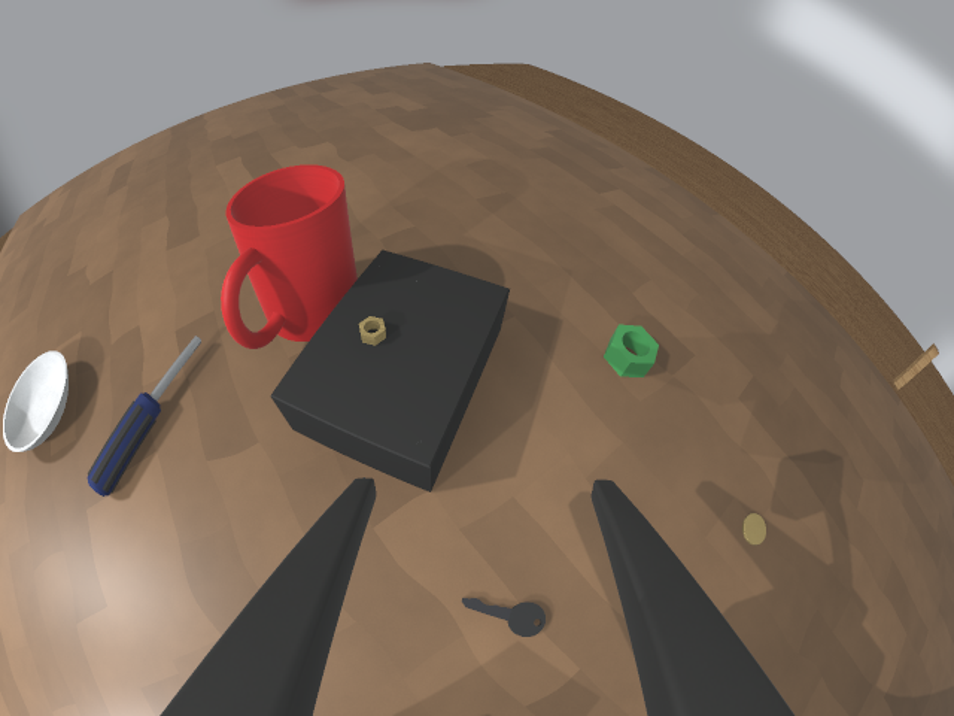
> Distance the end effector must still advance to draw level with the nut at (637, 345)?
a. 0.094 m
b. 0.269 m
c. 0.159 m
c
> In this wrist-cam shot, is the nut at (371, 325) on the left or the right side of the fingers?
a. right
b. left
b
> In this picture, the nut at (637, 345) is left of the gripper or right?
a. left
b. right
b
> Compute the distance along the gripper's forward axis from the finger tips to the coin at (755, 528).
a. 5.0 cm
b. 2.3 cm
a
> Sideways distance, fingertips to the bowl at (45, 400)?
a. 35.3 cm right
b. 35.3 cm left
b
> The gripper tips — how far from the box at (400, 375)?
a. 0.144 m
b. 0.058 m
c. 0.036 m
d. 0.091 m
d
